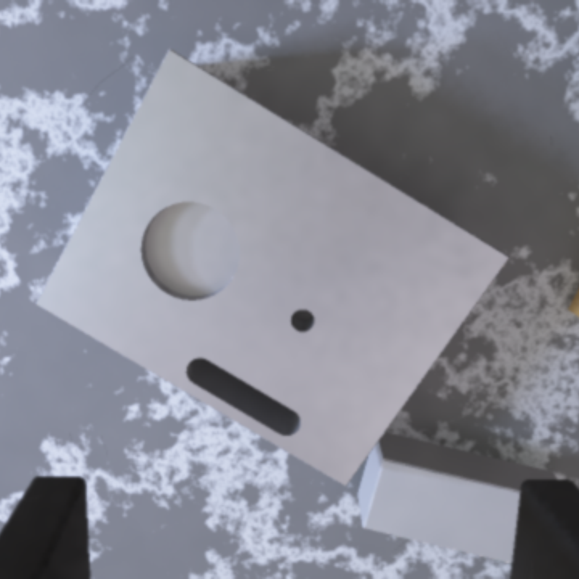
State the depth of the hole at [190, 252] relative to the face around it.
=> 0.8cm
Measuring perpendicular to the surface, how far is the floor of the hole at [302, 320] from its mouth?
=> 1.8cm
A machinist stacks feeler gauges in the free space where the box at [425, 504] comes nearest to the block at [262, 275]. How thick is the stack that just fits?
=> 1.4cm
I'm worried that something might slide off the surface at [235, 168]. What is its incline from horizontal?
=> 0 degrees
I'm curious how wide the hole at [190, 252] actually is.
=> 3.8cm
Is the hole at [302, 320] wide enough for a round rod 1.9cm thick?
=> Nope
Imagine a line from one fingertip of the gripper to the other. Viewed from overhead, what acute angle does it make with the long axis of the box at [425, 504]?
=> 11 degrees
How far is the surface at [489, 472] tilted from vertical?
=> 0 degrees
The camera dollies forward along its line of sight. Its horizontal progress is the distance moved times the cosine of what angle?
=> 77 degrees
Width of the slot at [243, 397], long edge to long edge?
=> 1.2cm
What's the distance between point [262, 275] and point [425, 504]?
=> 13.0cm
